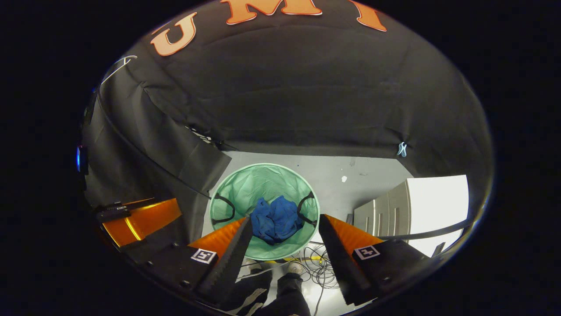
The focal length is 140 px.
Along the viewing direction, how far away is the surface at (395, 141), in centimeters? 86.3
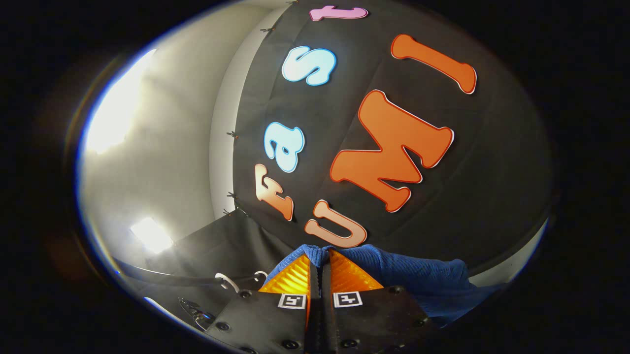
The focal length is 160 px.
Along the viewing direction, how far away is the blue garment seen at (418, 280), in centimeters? 9.8
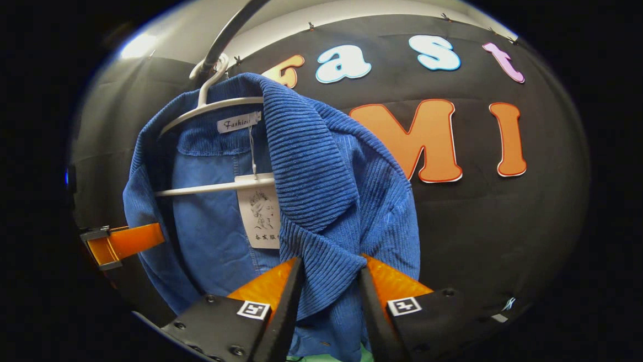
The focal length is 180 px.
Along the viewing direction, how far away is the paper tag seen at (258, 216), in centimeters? 17.4
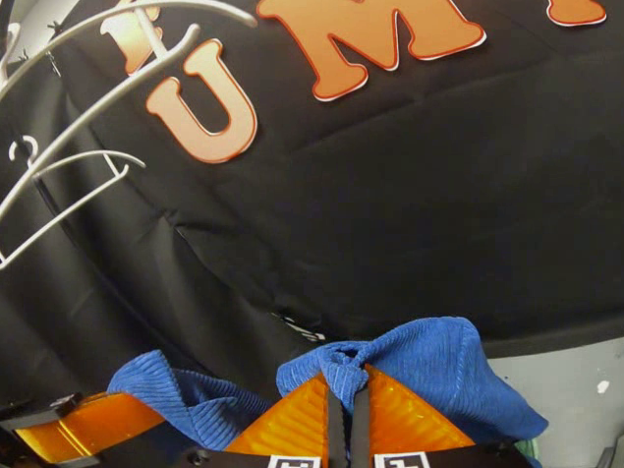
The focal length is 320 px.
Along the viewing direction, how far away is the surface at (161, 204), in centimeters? 95.0
